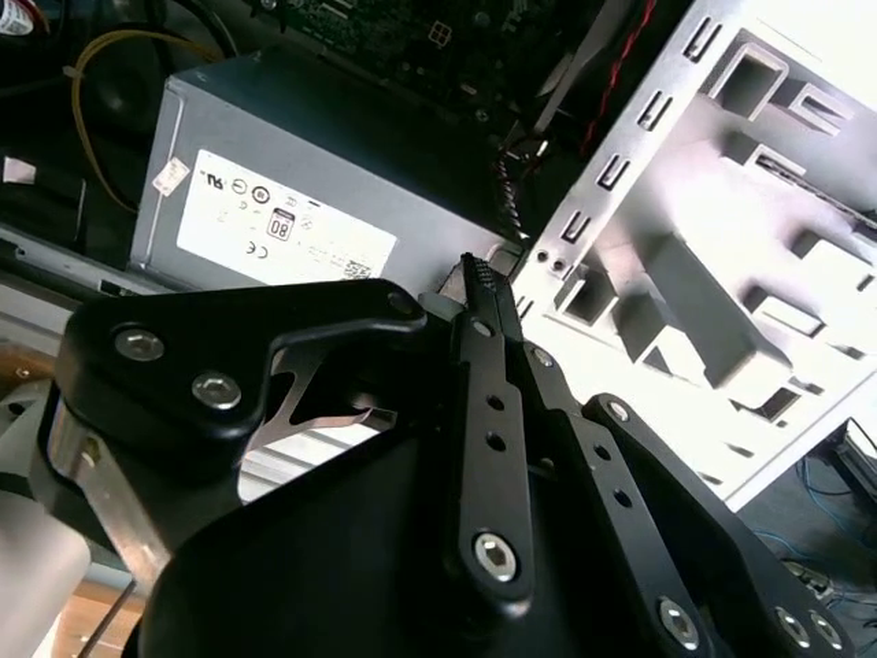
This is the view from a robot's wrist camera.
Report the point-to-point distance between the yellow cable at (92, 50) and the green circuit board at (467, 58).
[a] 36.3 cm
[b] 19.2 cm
b
